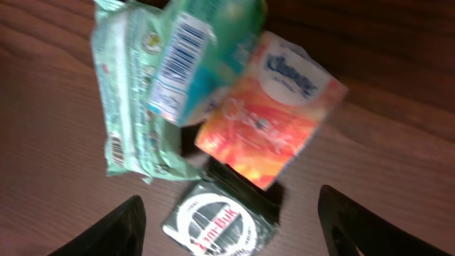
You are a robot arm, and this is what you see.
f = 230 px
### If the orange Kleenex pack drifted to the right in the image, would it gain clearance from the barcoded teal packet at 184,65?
Yes.

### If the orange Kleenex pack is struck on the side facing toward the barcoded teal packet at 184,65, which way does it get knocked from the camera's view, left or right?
Right.

